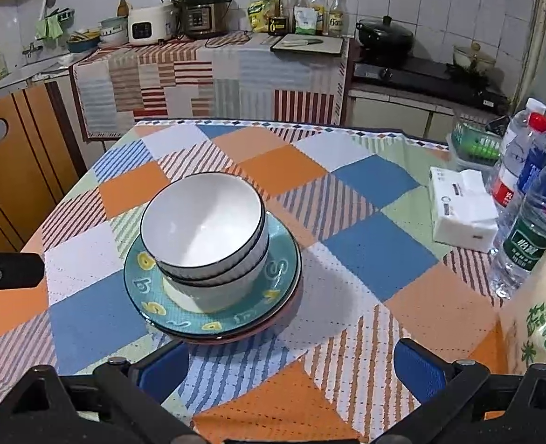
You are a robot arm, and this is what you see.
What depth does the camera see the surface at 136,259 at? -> approximately 39.1 centimeters
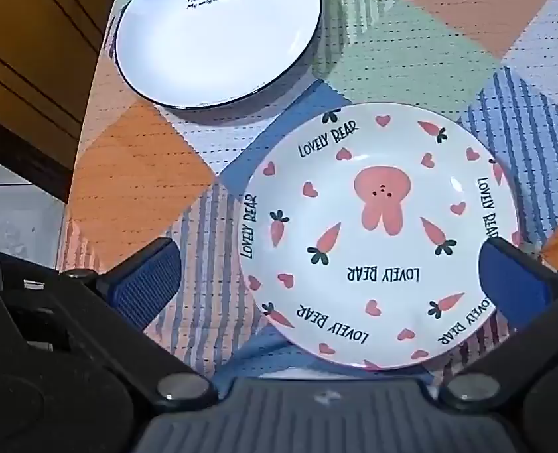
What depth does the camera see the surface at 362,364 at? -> approximately 31.1 centimeters
